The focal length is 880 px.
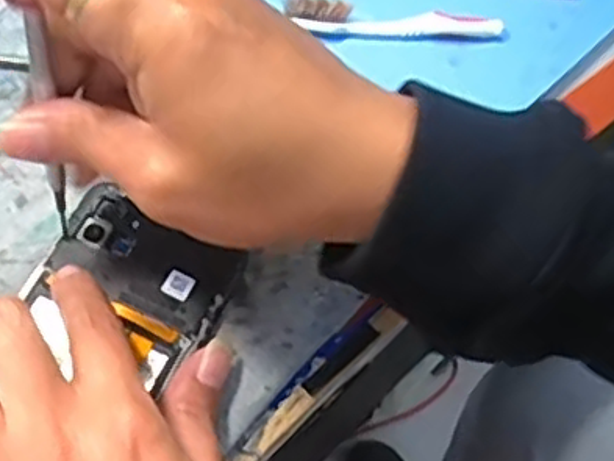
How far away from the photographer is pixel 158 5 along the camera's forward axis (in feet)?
0.785

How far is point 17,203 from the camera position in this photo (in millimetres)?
354

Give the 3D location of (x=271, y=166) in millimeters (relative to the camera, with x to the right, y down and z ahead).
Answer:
(-11, -19, 260)

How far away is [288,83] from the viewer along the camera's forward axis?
0.258 meters

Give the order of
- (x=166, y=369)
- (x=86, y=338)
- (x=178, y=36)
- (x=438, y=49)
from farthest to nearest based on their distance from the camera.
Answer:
(x=438, y=49) → (x=166, y=369) → (x=86, y=338) → (x=178, y=36)

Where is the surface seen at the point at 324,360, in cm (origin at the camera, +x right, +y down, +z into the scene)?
(0.7, 5.2, 35.6)

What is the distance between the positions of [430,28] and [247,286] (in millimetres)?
160

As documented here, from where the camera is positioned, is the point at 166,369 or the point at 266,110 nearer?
the point at 266,110

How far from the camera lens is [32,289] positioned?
33.0cm

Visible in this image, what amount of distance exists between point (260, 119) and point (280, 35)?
2.9cm

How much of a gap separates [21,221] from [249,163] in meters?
0.137

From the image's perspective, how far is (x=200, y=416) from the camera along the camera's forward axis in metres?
0.305

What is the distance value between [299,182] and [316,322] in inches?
3.84

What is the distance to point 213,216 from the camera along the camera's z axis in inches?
10.59

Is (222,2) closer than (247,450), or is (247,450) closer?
(222,2)

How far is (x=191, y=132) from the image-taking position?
0.251m

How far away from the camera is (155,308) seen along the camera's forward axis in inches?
13.20

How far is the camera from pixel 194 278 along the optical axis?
34.2 centimetres

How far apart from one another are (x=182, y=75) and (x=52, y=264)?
0.419 feet

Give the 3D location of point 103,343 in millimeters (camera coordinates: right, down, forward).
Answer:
(-67, 37, 286)

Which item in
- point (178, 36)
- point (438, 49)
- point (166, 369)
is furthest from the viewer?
point (438, 49)

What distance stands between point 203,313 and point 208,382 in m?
0.031

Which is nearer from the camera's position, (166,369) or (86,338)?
(86,338)
